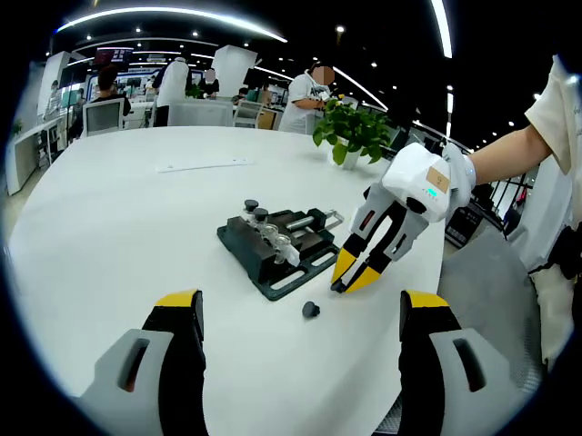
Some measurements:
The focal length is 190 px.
closest between the dark vise at (x=262, y=264) and the spot at pixel (x=298, y=191): the dark vise at (x=262, y=264)
the white power strip at (x=205, y=165) depth (from camera): 0.459m
lens-to-potted plant at (x=350, y=133) distance: 0.689m
the spot at pixel (x=225, y=64) depth estimate: 3.745m
depth of the spot at pixel (x=345, y=153): 0.719m
